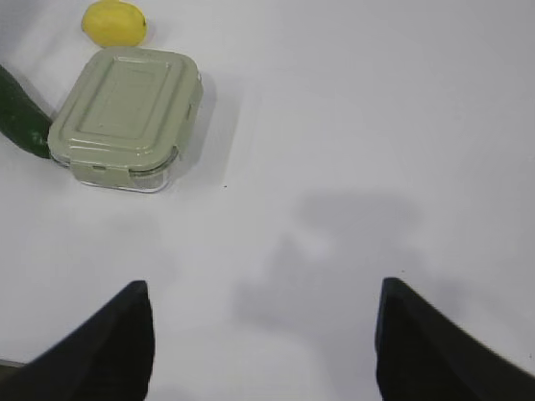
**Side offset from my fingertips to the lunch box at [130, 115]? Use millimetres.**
101 millimetres left

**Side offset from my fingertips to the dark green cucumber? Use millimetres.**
219 millimetres left

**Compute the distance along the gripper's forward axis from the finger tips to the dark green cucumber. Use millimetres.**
319 millimetres

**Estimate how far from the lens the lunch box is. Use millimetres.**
380 millimetres

